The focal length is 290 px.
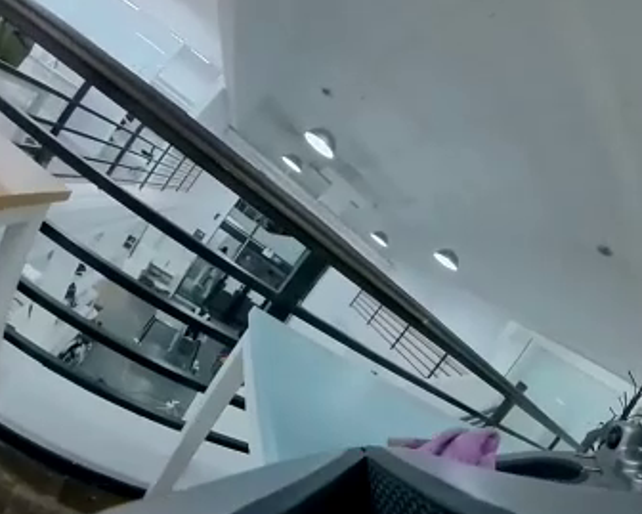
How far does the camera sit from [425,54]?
2.81 meters

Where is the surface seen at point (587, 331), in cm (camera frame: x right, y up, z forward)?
(455.1, -116.5, 353.5)

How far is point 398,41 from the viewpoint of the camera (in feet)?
9.41

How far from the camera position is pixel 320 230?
75.0 centimetres

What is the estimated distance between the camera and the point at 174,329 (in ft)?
17.24

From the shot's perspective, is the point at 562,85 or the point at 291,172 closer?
the point at 562,85

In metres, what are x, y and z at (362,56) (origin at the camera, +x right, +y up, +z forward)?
(0.435, 2.586, 3.358)

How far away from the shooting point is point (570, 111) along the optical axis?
2.09 metres

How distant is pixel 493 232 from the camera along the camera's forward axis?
4.13 metres

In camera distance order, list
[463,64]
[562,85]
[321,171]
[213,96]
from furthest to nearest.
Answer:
[321,171] → [213,96] → [463,64] → [562,85]

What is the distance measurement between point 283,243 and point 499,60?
6528mm

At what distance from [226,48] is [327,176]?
3.77 meters

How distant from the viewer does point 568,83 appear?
1.91 metres

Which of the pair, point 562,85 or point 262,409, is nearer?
point 262,409

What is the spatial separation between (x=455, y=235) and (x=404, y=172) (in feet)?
4.95

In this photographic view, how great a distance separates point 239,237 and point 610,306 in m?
8.16

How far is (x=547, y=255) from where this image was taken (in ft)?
11.56
